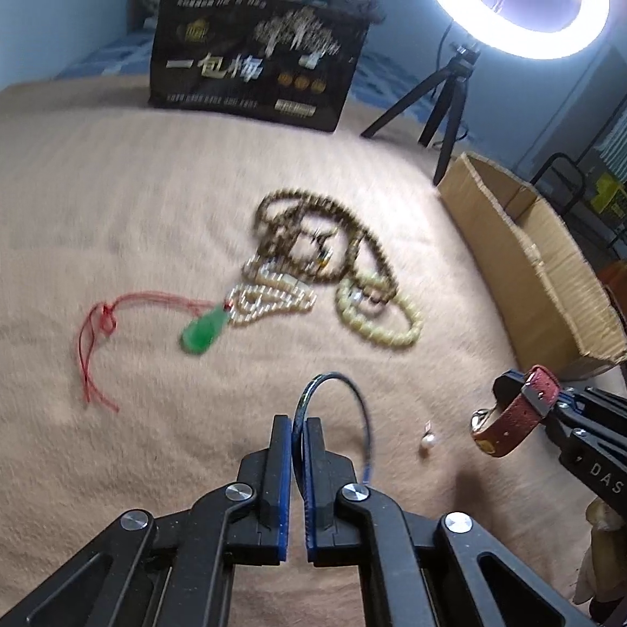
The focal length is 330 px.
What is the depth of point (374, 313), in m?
0.223
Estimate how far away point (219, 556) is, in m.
0.052
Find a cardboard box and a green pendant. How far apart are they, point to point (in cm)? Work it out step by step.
Cardboard box: pixel (562, 324), depth ~ 19.0 cm
Green pendant: pixel (201, 331), depth ~ 18.1 cm
Gap in the image plane ~ 25.2 cm
Depth gap = 19.0 - 18.1 = 0.9 cm
Straight-line distance = sqrt(gap in the image plane**2 + depth gap**2) = sqrt(25.2**2 + 0.9**2) = 25.2 cm
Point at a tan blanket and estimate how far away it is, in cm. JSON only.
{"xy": [74, 196], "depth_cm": 20.6}
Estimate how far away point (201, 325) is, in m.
0.182
